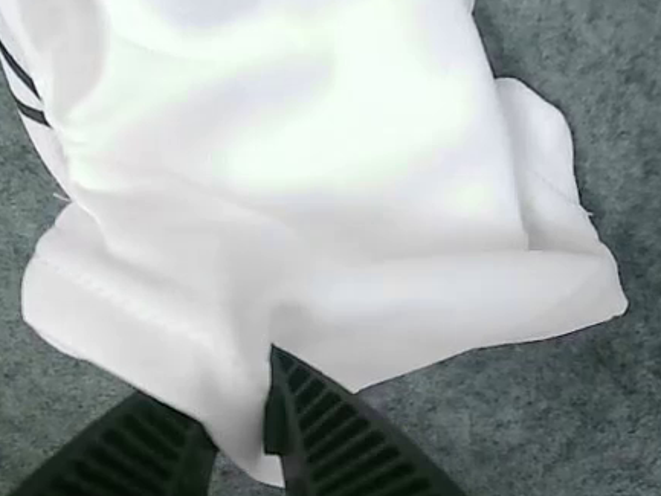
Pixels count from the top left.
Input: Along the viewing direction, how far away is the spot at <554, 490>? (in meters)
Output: The spot at <554, 490> sits 0.254 meters from the camera.
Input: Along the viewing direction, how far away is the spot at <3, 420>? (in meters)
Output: The spot at <3, 420> sits 0.230 meters from the camera.
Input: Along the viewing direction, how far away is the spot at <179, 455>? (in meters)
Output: The spot at <179, 455> sits 0.099 meters from the camera.
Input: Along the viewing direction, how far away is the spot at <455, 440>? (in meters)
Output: The spot at <455, 440> sits 0.242 meters from the camera.
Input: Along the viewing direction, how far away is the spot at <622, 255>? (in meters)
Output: The spot at <622, 255> sits 0.216 meters from the camera.
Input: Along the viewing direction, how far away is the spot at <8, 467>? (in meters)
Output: The spot at <8, 467> sits 0.239 meters from the camera.
